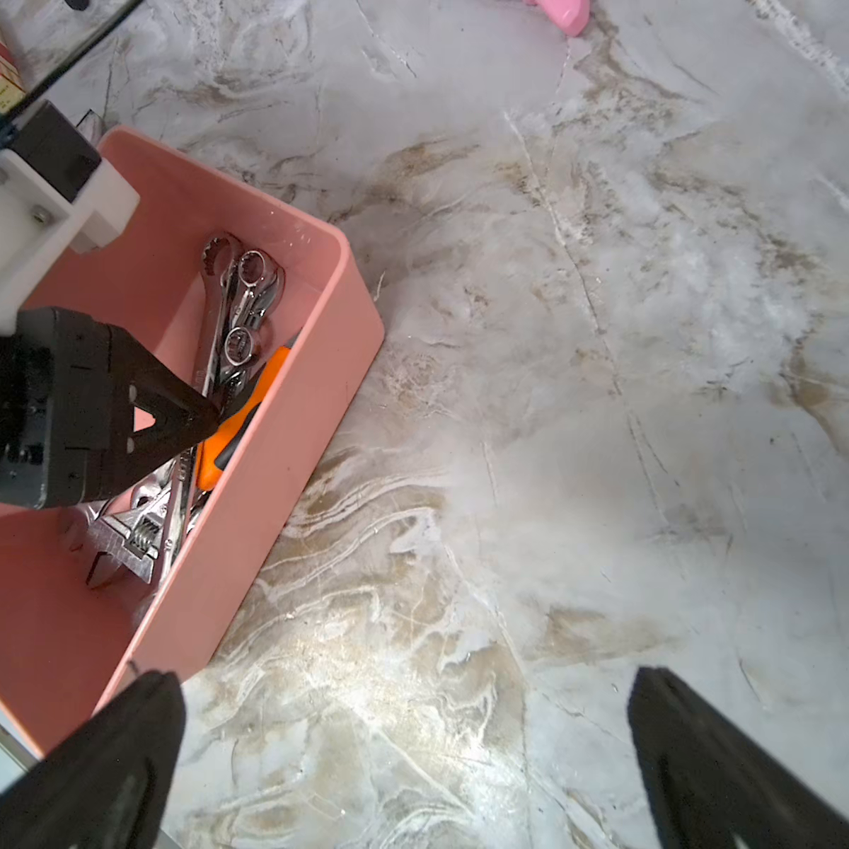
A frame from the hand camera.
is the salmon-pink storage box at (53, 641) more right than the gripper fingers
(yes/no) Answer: no
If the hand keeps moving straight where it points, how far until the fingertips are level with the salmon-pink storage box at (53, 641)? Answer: 101 mm
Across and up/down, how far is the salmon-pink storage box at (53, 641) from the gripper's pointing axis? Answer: 177 mm to the left, 107 mm down
